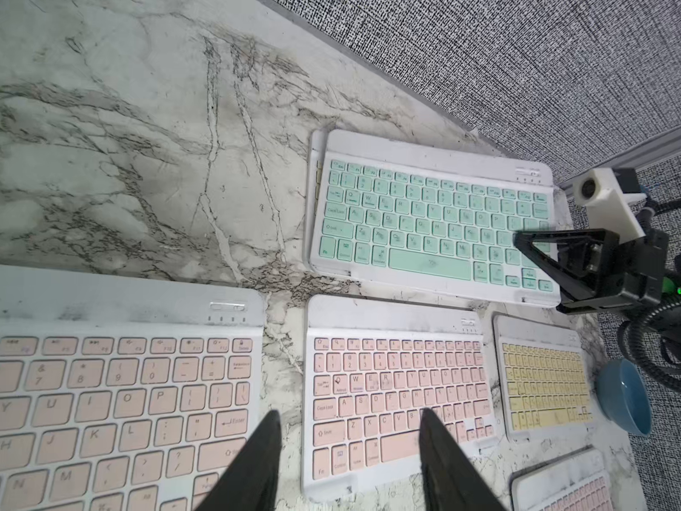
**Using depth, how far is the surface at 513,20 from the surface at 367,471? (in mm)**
Approximately 529 mm

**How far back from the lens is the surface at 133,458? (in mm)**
Approximately 166 mm

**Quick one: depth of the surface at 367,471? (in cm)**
Approximately 24 cm

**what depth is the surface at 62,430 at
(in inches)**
Approximately 6 in

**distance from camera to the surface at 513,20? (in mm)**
Approximately 382 mm

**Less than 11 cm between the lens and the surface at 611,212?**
No

